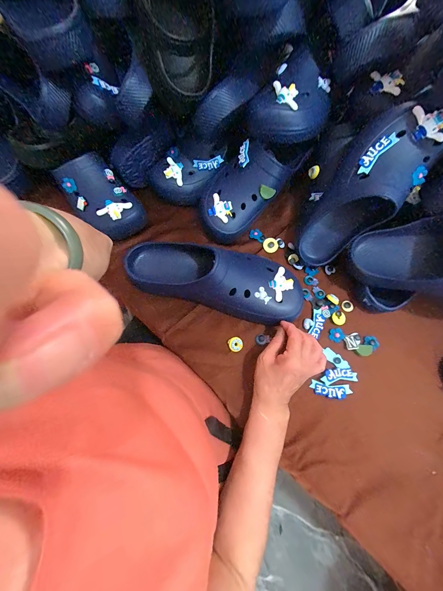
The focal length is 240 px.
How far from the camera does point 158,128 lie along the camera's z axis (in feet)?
1.478

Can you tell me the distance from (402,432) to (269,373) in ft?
0.798

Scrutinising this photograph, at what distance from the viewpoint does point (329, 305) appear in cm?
44.3

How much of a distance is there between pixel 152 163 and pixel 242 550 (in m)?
0.639

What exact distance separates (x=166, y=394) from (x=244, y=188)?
364mm

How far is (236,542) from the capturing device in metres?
0.292

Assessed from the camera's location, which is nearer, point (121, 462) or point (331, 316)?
point (121, 462)

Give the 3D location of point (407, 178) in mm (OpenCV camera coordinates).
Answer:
(276, -173, 356)

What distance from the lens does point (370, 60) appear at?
1.228ft

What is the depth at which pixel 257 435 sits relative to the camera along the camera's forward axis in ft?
1.083

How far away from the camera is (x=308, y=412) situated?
37.7 cm

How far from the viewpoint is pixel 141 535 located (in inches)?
6.81

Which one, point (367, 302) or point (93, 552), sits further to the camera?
point (367, 302)

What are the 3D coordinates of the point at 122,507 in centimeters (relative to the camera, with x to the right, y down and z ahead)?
(-7.2, 15.4, 17.7)

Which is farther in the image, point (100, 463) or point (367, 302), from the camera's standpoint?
point (367, 302)

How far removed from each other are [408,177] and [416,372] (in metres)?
0.318

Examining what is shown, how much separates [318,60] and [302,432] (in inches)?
23.25

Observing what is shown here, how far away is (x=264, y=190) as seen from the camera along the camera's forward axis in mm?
434

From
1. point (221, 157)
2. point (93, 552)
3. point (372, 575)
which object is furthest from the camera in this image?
point (372, 575)

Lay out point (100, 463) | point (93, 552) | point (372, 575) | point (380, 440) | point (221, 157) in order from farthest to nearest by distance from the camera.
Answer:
1. point (372, 575)
2. point (221, 157)
3. point (380, 440)
4. point (100, 463)
5. point (93, 552)

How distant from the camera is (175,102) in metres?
0.407

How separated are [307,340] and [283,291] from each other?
84mm

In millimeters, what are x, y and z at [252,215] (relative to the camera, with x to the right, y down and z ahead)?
(59, -149, 455)
